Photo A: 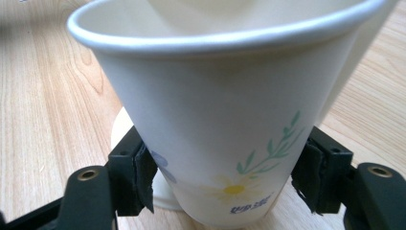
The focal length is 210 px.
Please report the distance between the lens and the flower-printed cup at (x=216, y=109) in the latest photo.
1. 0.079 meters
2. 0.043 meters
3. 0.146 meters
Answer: 2. 0.043 meters
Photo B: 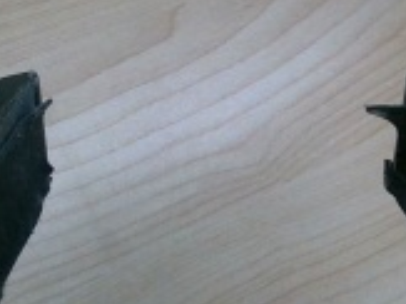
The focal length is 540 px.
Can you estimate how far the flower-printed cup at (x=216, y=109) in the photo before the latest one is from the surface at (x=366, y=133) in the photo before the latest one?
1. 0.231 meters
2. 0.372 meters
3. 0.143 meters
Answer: 3. 0.143 meters
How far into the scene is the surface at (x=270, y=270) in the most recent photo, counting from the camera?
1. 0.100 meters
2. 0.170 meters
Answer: 2. 0.170 meters
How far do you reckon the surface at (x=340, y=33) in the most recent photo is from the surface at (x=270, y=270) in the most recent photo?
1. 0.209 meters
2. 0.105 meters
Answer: 2. 0.105 meters
